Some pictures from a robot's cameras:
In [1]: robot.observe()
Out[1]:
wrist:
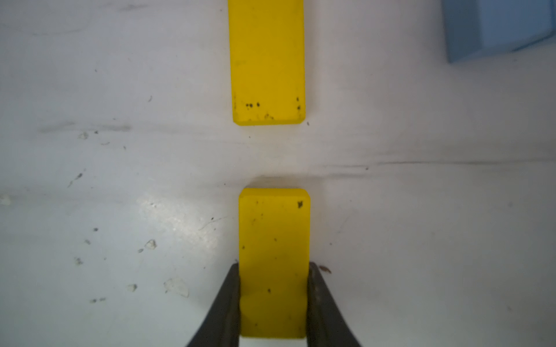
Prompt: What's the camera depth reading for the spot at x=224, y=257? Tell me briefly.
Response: The camera is 3.9 in from the spot at x=224, y=257.

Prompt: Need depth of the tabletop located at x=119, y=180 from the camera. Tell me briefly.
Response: Depth: 3.7 in.

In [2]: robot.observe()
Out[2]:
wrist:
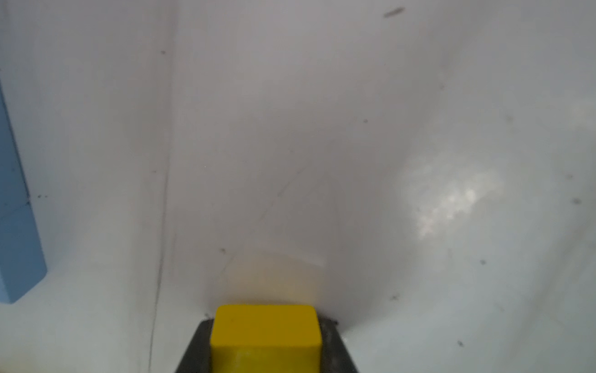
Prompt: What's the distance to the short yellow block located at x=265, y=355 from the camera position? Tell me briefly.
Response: 3.1 in or so.

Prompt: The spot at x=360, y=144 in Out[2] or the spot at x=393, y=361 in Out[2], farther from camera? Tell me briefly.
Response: The spot at x=393, y=361 in Out[2], it's more distant.

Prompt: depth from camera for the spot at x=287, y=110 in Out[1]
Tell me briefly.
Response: It's 3.1 in away.

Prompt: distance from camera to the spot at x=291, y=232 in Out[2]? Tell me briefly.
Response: It's roughly 3.5 in from the lens.

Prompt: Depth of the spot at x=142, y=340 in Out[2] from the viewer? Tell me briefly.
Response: Maybe 4.5 in.

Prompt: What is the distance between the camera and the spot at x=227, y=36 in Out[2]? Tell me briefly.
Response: Looks like 2.7 in.

